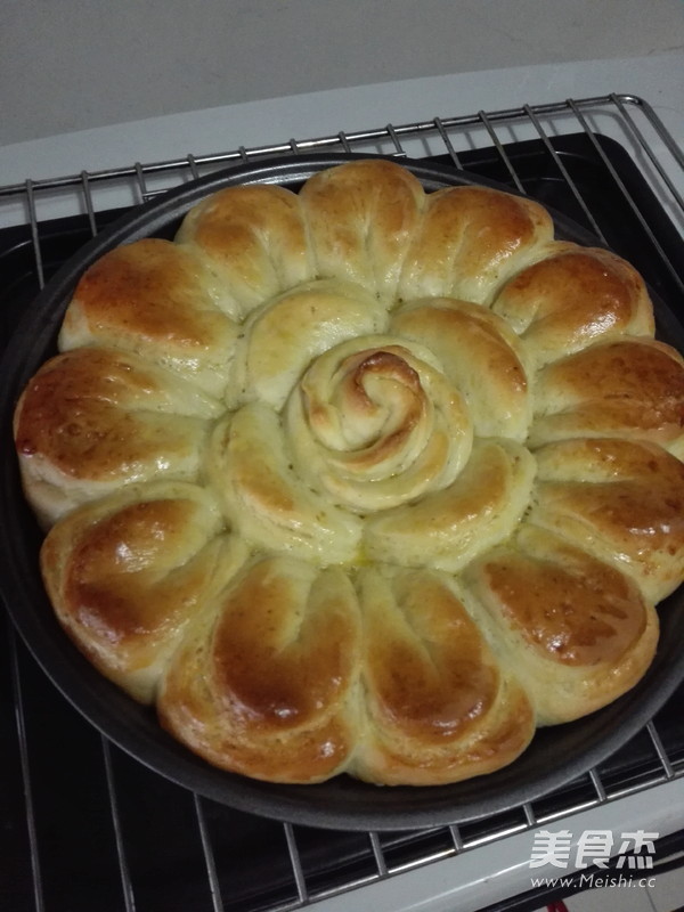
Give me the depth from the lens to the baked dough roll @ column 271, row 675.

438 millimeters

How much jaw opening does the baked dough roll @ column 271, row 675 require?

64 millimeters

